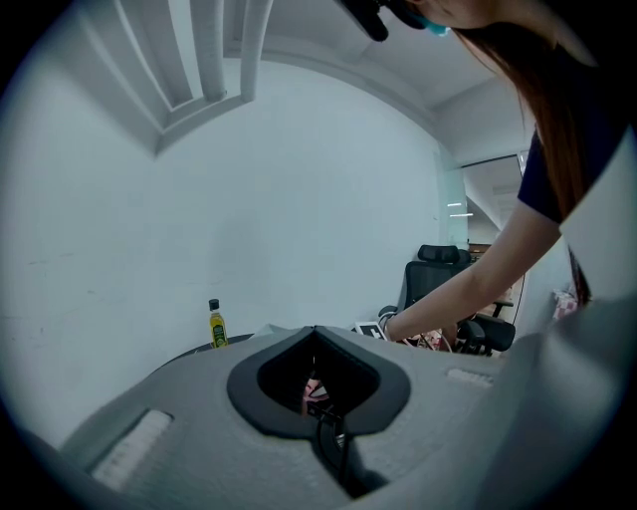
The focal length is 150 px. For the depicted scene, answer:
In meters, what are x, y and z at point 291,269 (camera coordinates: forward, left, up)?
(0.853, 0.141, -0.097)

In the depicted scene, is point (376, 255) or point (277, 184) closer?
point (277, 184)

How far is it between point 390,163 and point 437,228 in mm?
928

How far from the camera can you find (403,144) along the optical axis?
114.0 centimetres

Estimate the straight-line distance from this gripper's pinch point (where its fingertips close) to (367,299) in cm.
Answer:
108.7

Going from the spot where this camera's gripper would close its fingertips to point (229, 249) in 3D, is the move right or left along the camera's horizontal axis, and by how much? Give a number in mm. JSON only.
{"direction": "left", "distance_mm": 461}

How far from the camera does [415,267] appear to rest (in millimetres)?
1180

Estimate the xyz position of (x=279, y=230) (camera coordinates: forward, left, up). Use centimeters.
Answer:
(81.1, 20.2, 12.2)

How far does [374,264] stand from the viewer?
1.076 m

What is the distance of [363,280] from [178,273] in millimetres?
1158

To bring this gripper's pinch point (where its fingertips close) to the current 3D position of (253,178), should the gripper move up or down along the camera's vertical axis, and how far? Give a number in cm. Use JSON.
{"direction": "up", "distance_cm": 45.6}

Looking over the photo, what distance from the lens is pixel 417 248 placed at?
1.267 meters

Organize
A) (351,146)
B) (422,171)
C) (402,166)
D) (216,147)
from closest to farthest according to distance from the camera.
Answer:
(216,147) → (351,146) → (402,166) → (422,171)

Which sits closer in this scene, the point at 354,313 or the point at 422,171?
the point at 354,313

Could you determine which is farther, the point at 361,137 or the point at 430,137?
the point at 430,137

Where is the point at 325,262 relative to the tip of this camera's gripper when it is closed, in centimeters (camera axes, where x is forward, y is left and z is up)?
(81.7, -5.5, -0.8)

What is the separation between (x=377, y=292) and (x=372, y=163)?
998 mm

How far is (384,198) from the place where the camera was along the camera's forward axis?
3.502 feet

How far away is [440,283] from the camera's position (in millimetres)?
1017

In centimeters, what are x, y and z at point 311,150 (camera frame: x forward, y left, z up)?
(83.4, 2.9, 63.6)

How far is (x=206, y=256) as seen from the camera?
0.687m

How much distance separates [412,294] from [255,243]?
1252 mm

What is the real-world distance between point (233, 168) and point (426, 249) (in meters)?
1.573

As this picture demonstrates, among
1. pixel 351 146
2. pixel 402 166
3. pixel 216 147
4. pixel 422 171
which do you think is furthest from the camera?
pixel 422 171

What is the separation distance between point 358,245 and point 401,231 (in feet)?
1.558

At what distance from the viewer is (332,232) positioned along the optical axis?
928 millimetres

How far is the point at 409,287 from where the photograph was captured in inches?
45.22
